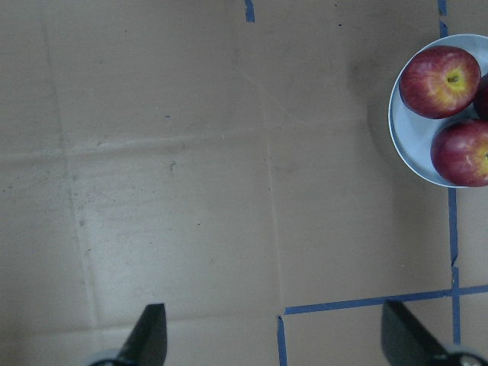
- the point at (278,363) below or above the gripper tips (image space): Below.
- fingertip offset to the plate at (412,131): Right by 19.5 cm / up by 9.6 cm / forward by 28.8 cm.
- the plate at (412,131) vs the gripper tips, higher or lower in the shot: Higher.
